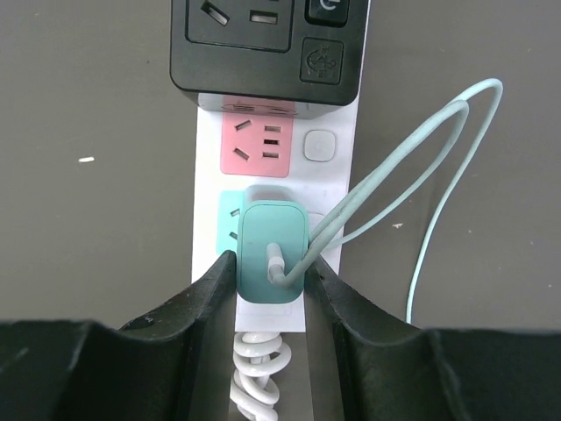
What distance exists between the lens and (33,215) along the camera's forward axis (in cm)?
18.8

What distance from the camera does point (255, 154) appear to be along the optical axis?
16.7cm

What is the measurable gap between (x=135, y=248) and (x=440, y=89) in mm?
204

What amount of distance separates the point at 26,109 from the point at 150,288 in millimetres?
117

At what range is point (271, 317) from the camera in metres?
0.186

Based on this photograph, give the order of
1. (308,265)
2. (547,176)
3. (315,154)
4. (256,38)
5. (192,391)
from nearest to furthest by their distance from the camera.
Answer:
(192,391)
(256,38)
(308,265)
(315,154)
(547,176)

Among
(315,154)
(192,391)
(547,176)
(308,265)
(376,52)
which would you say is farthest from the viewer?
(547,176)

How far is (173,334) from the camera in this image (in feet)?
0.213

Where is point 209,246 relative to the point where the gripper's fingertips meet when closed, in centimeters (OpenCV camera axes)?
(-3.2, -0.3, 2.5)

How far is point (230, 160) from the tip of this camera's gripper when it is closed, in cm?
5.3

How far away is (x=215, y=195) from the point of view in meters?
0.170

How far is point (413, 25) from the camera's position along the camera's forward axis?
0.639 ft

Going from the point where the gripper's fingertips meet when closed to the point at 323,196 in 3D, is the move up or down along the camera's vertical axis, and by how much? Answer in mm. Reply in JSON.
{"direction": "up", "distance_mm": 29}

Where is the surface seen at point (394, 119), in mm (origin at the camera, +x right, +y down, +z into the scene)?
(68, -56, 204)

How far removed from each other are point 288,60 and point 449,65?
0.473ft

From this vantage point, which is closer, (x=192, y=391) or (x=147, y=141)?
(x=192, y=391)

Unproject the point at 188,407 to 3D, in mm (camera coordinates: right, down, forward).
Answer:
(-18, 39, 68)

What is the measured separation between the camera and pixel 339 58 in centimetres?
10.6

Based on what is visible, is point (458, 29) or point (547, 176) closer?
point (458, 29)

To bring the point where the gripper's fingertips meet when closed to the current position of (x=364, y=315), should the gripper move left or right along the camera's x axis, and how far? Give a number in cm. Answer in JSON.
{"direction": "right", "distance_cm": 2.4}

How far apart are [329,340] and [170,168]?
143 millimetres

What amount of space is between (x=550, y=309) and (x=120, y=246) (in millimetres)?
298

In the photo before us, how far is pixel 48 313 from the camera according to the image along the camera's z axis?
19.9cm

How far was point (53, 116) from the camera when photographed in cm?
17.9

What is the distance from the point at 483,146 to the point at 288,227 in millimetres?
158

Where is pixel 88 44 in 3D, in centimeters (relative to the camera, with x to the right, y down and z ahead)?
(-9.9, -8.7, 17.5)

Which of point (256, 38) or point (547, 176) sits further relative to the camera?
point (547, 176)
